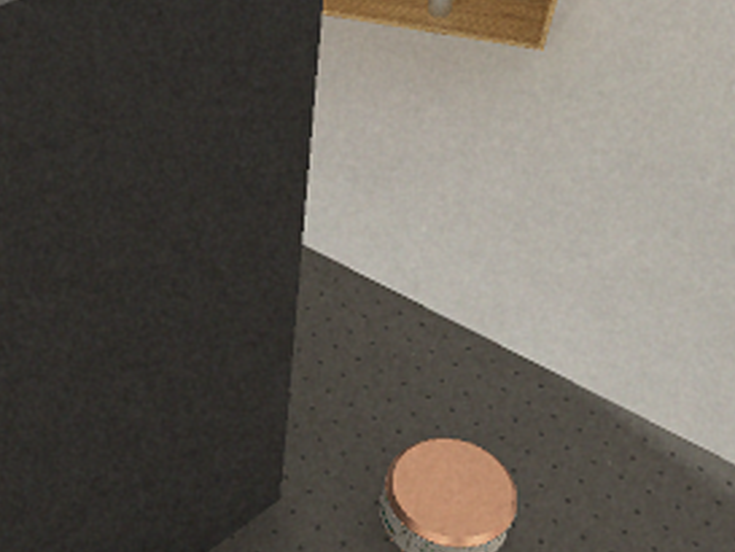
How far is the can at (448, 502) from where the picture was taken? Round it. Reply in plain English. The distance from the camera to the can at (448, 502) is 62 centimetres.
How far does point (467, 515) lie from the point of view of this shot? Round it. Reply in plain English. The range from the camera to point (467, 515) is 62 centimetres.
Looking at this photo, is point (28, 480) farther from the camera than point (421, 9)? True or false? false
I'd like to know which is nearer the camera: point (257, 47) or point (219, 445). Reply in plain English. Comparing point (257, 47) and point (219, 445), the smaller distance from the camera belongs to point (257, 47).
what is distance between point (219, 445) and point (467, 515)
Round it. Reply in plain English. Going straight from point (219, 445) to point (467, 515) covers 17 centimetres.
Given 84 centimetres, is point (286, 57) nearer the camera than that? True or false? true
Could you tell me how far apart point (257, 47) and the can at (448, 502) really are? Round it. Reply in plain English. A string stretched from point (257, 47) to the can at (448, 502) would measure 34 centimetres.
